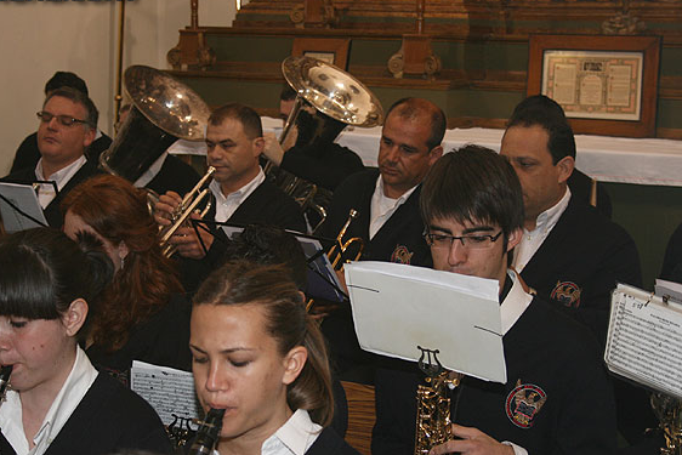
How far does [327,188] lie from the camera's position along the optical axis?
5.00 m

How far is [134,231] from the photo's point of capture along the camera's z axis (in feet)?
10.5

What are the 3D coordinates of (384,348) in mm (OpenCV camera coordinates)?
(99, 279, 2114)

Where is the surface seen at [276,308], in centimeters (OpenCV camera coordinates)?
(-14, 18, 201)

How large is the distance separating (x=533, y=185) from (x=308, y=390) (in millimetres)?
1716

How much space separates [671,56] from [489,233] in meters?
4.43

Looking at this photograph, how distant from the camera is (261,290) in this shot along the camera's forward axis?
2.02 m

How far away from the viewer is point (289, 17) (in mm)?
7547

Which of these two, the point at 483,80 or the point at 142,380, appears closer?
the point at 142,380

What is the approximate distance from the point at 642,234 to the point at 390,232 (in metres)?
2.20

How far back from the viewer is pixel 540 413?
7.36ft

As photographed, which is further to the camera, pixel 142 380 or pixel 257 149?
pixel 257 149

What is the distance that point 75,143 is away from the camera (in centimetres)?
499

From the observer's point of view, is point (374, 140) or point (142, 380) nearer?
point (142, 380)

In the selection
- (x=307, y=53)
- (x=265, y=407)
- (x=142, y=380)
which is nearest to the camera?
(x=265, y=407)

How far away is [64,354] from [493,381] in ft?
3.37

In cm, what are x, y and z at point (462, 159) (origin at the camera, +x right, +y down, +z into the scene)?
(32, -18, 240)

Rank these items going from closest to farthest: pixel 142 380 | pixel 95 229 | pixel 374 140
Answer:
pixel 142 380 → pixel 95 229 → pixel 374 140

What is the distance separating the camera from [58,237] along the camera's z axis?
238 cm

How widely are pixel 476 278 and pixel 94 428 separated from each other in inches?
37.4

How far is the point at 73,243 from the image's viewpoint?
94.6 inches

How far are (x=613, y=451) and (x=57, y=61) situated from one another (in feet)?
22.2

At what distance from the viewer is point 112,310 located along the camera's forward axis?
2958 mm
